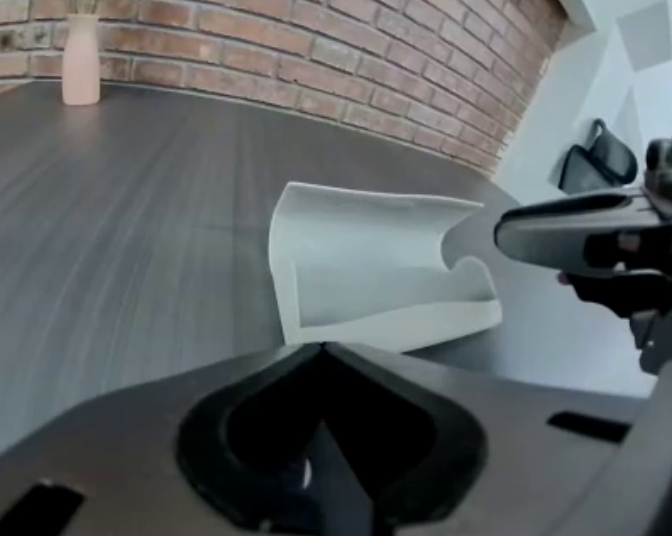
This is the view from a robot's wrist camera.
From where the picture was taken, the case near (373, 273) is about 190 mm away.
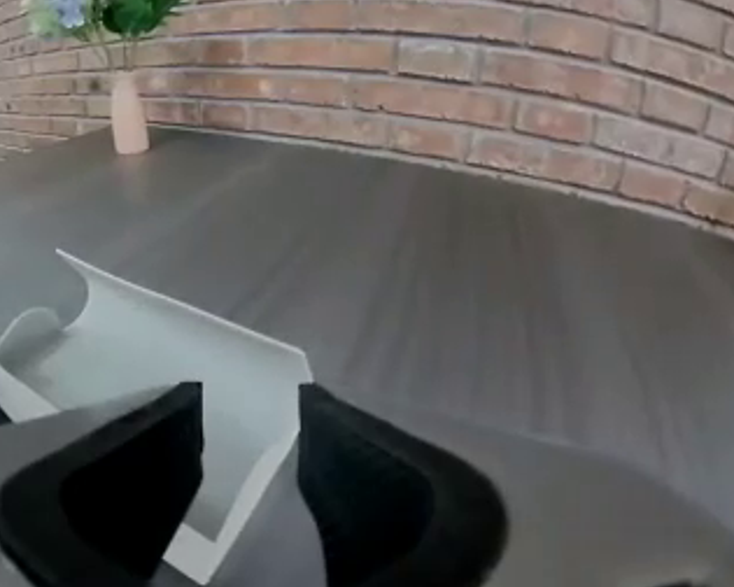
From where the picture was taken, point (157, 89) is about 534 mm away.
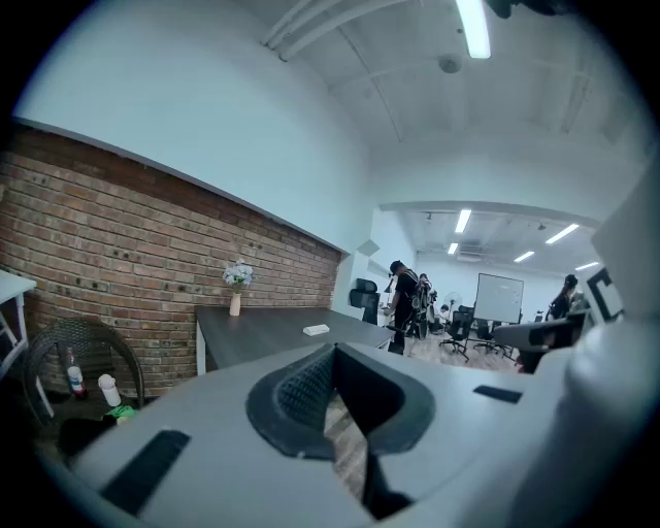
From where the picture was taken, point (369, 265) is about 2496 mm away.
